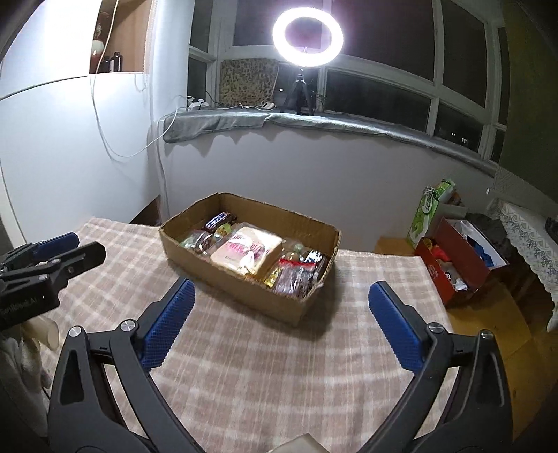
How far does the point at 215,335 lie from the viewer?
234 mm

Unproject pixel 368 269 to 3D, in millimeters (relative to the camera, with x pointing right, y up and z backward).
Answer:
(157, -88, -351)

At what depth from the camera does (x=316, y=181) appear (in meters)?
0.762

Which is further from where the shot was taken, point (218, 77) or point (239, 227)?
point (218, 77)

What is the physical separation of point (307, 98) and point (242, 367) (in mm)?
805

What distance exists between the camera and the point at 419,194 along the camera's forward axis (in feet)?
2.462

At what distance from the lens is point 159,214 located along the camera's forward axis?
0.876 m

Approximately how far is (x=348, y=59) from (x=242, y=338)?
1556mm

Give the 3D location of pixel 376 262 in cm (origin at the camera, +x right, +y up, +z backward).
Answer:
(17.8, -7.9, -36.4)

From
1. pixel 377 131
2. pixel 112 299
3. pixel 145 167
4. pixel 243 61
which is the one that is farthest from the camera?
pixel 243 61

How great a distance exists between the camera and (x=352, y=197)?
2.568ft

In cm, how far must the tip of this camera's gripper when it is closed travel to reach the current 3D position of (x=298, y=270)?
18.6

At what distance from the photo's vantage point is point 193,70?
39.84 inches

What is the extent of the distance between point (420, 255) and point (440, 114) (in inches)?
49.81

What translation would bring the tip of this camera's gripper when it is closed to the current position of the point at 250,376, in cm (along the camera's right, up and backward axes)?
(-3.3, -13.7, -6.2)

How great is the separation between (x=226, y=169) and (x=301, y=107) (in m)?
0.406

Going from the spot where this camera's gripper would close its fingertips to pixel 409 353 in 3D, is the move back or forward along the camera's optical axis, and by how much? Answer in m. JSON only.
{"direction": "back", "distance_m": 0.070}

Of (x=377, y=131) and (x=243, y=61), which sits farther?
(x=243, y=61)

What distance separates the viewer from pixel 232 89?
3.843ft

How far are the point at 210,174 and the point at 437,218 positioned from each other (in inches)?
35.56

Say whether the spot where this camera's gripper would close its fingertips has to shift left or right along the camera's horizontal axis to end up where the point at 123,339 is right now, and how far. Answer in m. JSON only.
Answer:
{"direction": "left", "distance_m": 0.056}

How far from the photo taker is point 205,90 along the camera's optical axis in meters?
1.196

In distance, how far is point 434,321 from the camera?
0.244 meters

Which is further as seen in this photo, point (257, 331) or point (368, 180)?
point (368, 180)

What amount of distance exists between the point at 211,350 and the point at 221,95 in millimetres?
1396

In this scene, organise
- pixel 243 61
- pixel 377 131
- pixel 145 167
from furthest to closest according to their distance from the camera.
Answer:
1. pixel 243 61
2. pixel 145 167
3. pixel 377 131

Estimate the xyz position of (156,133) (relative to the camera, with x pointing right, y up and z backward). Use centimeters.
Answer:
(-48.2, 33.7, -69.0)
